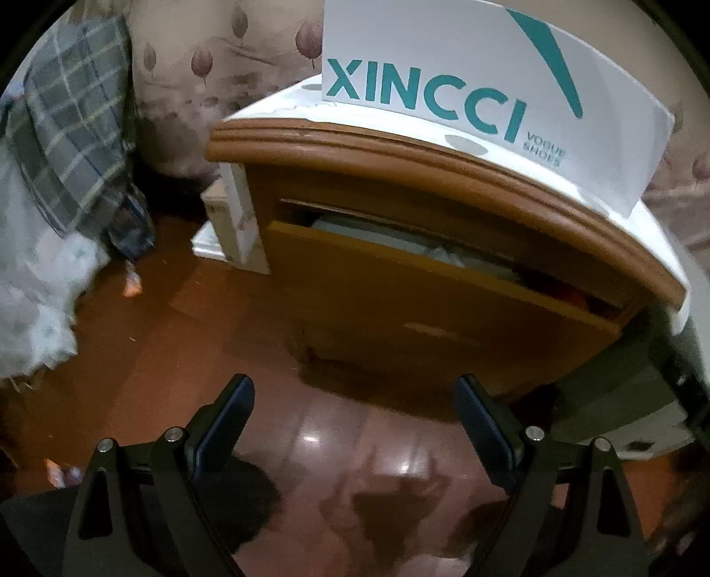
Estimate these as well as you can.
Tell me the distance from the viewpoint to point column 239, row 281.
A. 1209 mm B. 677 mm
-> B.
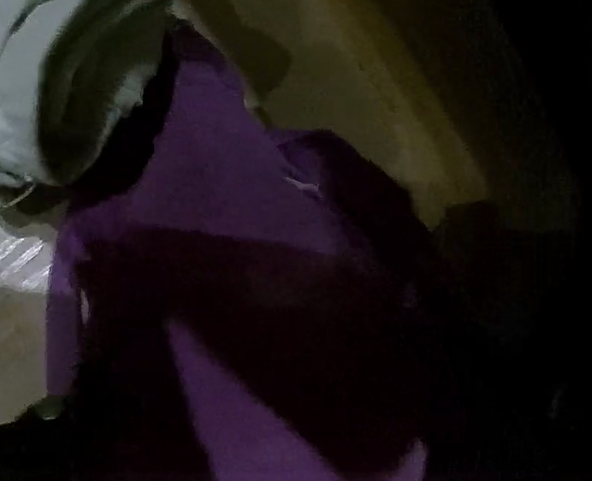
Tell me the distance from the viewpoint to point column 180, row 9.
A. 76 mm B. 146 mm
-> B.
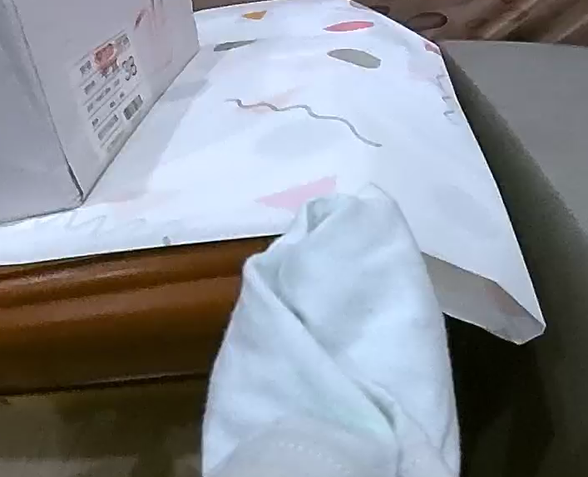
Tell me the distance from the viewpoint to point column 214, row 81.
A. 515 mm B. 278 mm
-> B.
